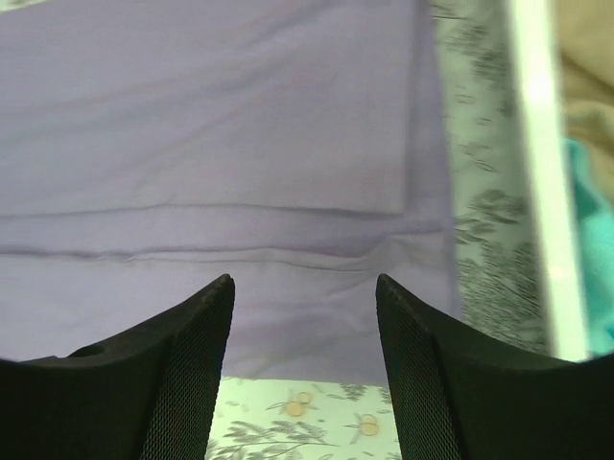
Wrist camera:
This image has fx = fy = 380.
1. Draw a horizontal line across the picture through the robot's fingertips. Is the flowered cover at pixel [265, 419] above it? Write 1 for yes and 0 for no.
0.
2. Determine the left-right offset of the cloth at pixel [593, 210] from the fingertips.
3.5 inches to the right.
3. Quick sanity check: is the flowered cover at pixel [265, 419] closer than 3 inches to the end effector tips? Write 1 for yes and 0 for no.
0
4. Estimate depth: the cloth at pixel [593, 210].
4.5 inches.
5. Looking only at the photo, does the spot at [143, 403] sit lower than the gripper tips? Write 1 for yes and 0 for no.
1.
